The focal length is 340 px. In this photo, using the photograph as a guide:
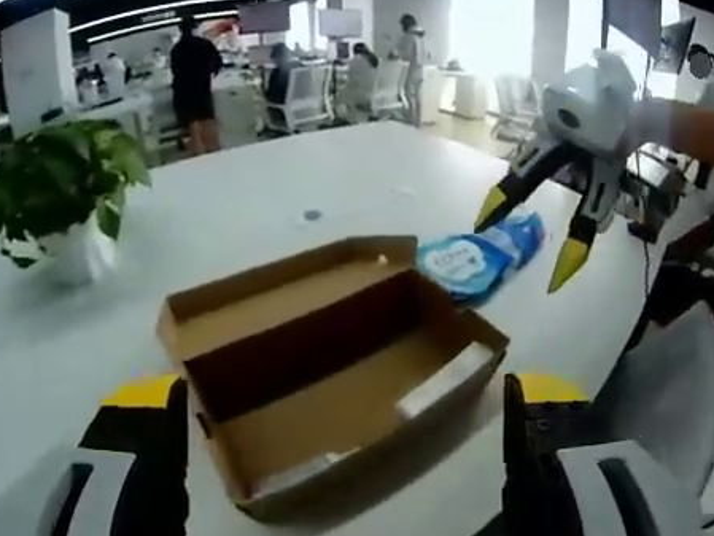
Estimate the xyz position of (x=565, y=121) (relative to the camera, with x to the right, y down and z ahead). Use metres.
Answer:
(0.173, -0.114, 0.217)

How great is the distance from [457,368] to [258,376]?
209 millimetres

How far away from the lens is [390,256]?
1.516 ft

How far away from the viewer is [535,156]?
10.70 inches

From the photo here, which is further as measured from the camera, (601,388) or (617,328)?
(617,328)

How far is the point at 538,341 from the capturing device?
16.50 inches

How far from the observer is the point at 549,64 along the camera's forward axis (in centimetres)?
360.3

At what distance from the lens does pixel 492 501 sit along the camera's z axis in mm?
255

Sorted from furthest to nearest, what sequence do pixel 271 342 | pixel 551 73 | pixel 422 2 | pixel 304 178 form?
pixel 422 2 > pixel 551 73 > pixel 304 178 > pixel 271 342

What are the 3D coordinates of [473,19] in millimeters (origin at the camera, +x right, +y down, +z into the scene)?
(1955, -3956, 4124)

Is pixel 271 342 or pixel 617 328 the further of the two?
pixel 617 328

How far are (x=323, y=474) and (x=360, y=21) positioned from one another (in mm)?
4186

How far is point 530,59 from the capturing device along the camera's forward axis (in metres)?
3.79

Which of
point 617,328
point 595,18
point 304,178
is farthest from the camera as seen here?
point 595,18

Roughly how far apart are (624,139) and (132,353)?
0.61 metres

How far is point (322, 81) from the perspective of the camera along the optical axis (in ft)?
8.56

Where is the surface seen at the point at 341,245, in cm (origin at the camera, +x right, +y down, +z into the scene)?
(-2.5, -3.5, 53.0)

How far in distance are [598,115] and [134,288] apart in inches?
26.01

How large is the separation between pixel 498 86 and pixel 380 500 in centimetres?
333.5

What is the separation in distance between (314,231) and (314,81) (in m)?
2.44

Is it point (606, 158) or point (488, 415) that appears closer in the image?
point (606, 158)

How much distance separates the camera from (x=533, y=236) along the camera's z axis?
55.8cm

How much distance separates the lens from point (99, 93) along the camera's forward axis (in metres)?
3.50
